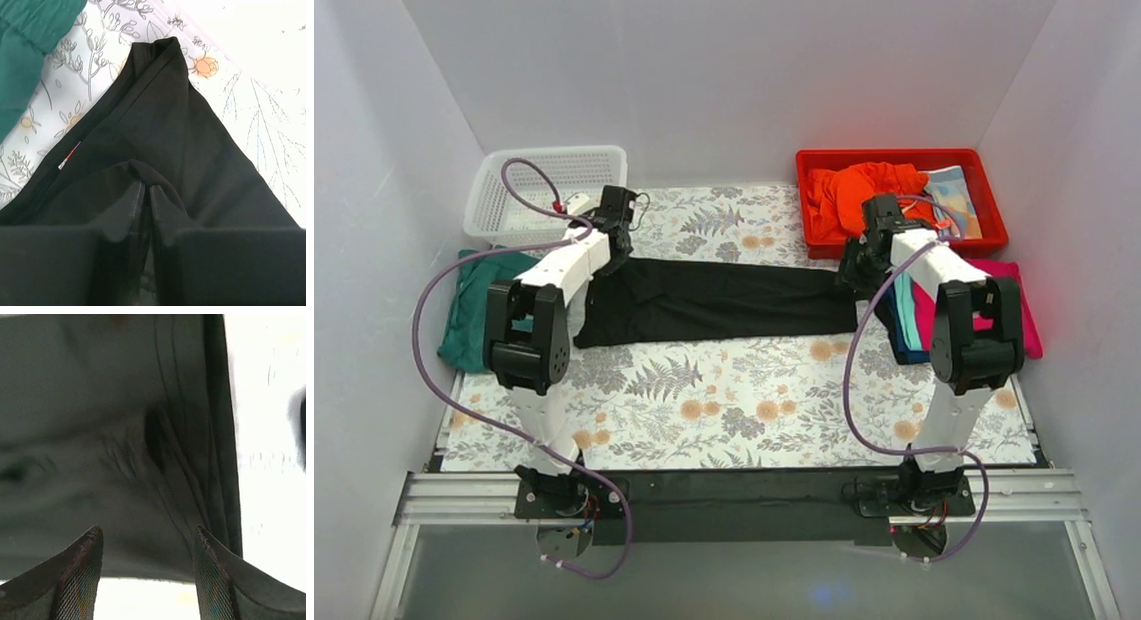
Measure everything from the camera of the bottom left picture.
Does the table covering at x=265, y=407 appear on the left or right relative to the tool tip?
right
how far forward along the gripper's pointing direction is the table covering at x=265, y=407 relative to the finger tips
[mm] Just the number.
46
